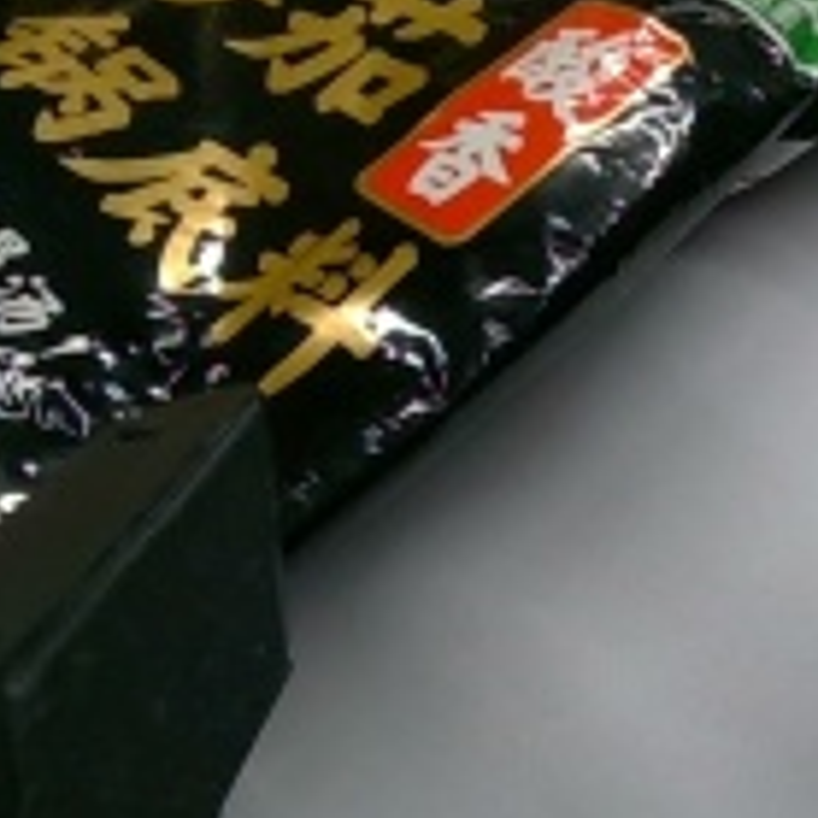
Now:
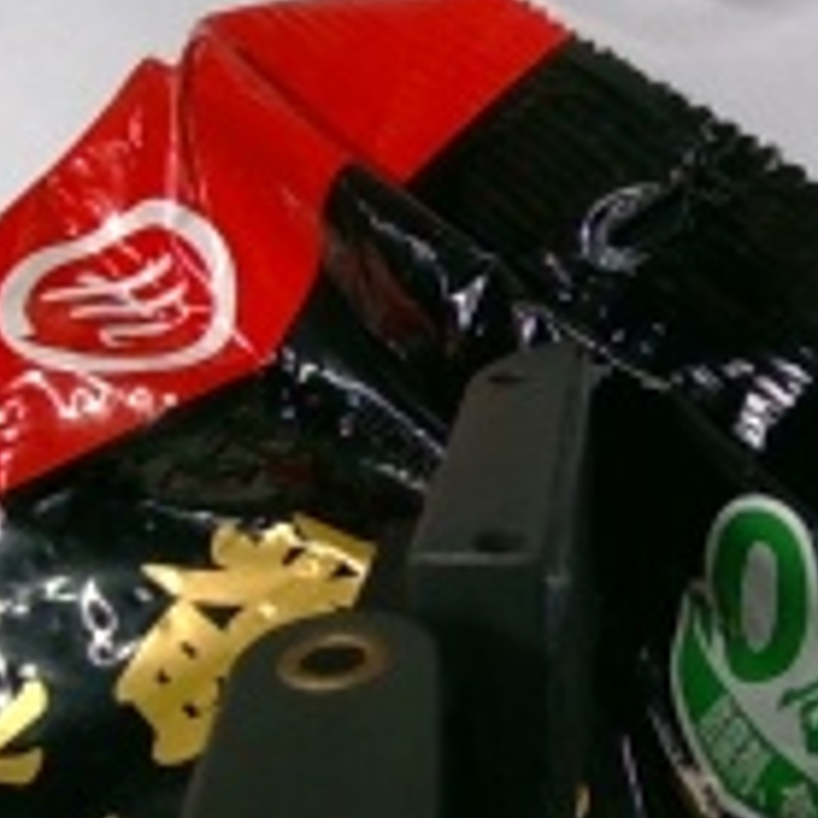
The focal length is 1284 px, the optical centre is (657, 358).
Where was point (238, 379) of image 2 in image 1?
out of view
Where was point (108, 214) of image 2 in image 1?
out of view
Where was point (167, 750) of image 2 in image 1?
out of view
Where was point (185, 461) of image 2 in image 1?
out of view
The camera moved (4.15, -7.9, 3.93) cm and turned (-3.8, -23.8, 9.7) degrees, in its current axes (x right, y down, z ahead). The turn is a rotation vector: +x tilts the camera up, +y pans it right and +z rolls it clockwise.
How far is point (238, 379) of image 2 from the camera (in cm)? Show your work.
Match in image 1: out of view, so can't triangulate
Estimated depth: about 12.7 cm
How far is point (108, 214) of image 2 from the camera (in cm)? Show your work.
Match in image 1: out of view, so can't triangulate
Estimated depth: about 13.9 cm
